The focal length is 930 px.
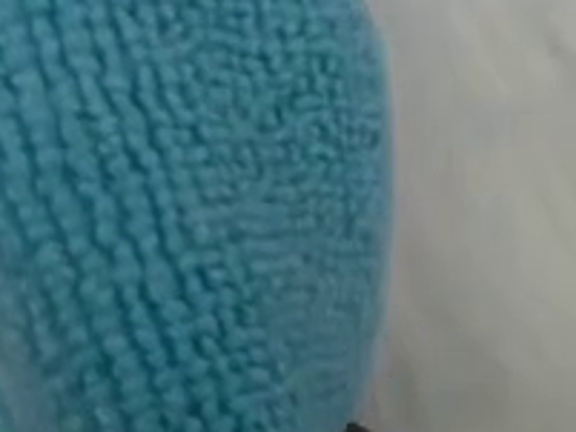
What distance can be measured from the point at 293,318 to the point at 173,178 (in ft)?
0.058

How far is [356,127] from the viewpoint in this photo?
3.89 inches

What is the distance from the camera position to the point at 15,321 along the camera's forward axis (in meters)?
0.077

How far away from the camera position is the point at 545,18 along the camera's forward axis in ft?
0.405

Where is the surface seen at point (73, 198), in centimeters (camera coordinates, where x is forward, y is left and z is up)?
(7.8, 1.8, 0.2)

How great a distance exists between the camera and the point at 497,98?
0.122m

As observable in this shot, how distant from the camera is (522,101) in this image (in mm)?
123

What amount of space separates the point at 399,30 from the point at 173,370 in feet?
0.197

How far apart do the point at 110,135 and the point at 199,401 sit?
24mm

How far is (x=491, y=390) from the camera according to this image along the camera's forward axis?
121 millimetres

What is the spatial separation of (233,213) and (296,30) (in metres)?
0.021

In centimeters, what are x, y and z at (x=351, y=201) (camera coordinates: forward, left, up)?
(9.7, -0.6, 0.1)

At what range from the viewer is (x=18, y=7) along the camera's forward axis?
7.8 cm

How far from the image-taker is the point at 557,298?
0.123 metres

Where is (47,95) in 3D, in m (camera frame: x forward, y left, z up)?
(0.078, 0.021, 0.010)

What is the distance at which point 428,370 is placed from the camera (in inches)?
4.70
